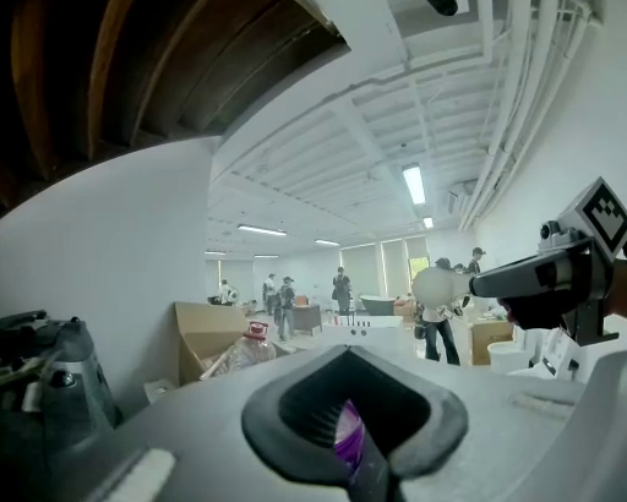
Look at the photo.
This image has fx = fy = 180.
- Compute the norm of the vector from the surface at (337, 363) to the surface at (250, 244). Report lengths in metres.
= 4.9
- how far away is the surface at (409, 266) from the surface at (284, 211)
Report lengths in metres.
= 3.7
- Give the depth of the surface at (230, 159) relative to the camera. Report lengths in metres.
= 1.6
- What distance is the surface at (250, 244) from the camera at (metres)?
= 4.7
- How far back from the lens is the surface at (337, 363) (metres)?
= 0.1
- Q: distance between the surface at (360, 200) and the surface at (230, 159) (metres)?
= 2.3
